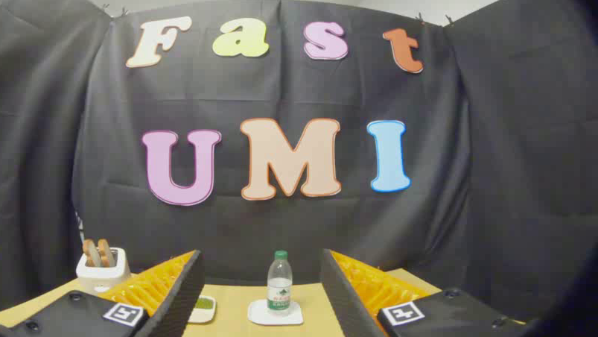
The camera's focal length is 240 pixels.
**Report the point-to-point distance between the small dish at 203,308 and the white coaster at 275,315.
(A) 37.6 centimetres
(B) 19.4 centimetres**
B

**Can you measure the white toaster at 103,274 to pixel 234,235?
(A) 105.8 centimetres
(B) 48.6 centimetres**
B

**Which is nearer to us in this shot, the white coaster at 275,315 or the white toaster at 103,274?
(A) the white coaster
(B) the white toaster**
B

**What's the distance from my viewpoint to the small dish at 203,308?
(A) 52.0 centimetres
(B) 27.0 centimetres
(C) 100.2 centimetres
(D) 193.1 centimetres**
A

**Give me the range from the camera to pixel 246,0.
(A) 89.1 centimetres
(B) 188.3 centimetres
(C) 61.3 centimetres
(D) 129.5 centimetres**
A

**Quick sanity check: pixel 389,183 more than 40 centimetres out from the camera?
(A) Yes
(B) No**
A

